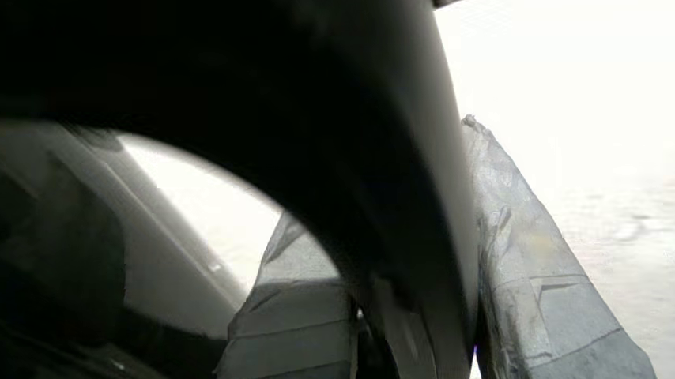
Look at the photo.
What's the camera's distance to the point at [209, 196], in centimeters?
44.5 cm
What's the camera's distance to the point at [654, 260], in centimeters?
32.6 cm
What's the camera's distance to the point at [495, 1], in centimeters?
50.6 cm
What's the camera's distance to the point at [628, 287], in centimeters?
32.0 cm
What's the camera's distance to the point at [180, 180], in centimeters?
46.3 cm
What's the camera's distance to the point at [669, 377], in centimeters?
28.7 cm
